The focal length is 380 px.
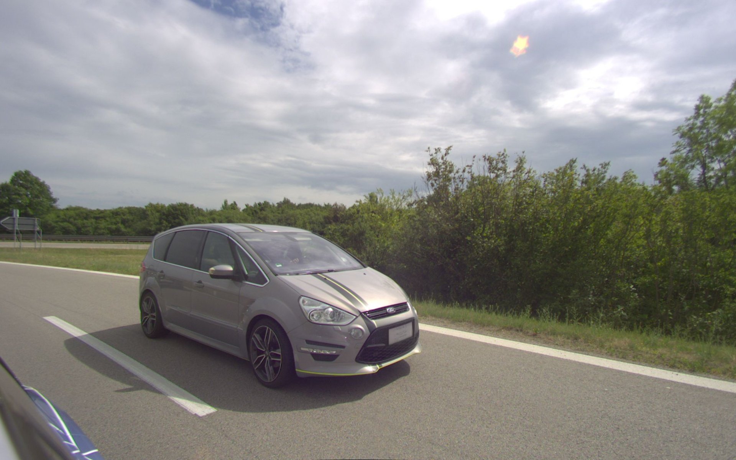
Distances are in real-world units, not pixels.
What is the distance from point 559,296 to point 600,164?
389 cm

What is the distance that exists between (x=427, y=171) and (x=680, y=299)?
305 inches

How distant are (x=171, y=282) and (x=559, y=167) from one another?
10.8m

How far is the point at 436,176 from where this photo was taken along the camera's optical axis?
42.1 feet

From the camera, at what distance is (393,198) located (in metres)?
17.9

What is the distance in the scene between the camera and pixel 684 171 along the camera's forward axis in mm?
13511

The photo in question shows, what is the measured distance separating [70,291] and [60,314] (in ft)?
11.6

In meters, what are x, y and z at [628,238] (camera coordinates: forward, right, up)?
(8.90, 6.20, -0.22)

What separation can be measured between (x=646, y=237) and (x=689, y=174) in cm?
662

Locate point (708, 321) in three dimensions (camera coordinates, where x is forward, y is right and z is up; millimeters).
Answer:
(8797, 7967, -2075)

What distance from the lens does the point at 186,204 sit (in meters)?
71.7

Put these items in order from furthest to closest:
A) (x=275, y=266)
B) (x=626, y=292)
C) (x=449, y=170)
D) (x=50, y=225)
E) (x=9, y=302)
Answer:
(x=50, y=225), (x=449, y=170), (x=626, y=292), (x=9, y=302), (x=275, y=266)

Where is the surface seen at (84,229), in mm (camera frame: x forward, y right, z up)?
(65534, -47664, -41)

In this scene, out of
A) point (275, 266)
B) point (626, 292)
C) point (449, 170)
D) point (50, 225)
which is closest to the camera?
point (275, 266)

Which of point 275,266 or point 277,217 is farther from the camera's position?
point 277,217

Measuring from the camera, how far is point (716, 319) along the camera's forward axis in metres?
7.91

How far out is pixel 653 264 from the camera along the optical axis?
9835 millimetres

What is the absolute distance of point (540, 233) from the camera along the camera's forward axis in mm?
9878

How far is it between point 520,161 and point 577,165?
1554mm

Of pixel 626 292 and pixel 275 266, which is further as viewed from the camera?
pixel 626 292

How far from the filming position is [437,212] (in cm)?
1366

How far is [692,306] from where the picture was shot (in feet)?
30.3
